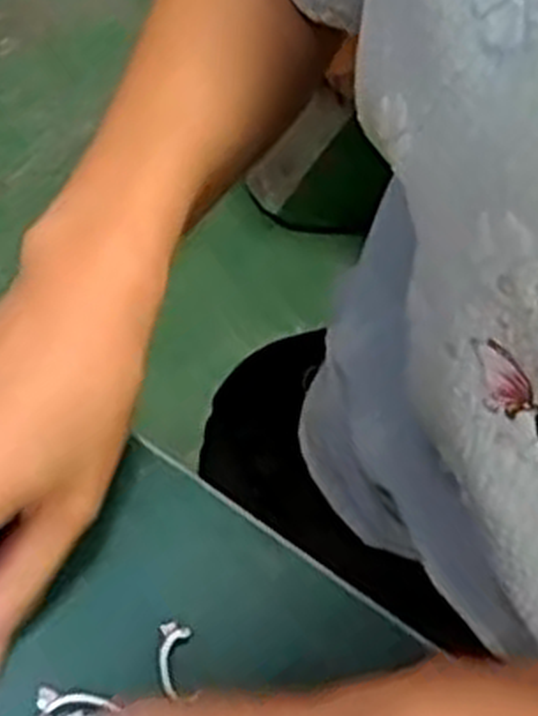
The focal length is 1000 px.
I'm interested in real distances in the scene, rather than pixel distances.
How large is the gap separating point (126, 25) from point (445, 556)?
1258mm

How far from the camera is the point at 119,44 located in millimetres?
1434

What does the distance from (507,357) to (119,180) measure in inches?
5.34

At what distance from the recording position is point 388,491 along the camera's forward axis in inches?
15.49

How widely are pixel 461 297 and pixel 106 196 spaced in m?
0.120

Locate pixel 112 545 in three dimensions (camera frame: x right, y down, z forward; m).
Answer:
(-0.048, 0.056, 0.314)

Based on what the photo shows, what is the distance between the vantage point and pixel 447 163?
0.238 metres

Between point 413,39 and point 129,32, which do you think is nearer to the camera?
point 413,39

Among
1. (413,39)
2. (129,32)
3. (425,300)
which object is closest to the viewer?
(413,39)

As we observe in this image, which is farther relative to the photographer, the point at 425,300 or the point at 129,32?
the point at 129,32

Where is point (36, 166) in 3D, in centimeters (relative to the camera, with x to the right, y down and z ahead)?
(-31.6, -25.9, 132.3)

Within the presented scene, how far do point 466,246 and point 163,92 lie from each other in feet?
0.489

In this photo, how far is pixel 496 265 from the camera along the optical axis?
23.3 centimetres

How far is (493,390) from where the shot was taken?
26.5 centimetres

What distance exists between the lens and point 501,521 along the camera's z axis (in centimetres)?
29.8

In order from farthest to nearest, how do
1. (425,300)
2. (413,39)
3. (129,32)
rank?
(129,32), (425,300), (413,39)

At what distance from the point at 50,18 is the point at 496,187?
138.4 centimetres

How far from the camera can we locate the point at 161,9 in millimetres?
368

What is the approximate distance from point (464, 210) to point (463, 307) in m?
0.028

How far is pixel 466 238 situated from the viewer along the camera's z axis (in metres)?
0.238

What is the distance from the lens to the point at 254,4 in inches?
13.97

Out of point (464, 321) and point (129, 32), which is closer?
point (464, 321)

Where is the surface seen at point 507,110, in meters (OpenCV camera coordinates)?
(0.051, -0.053, 0.215)
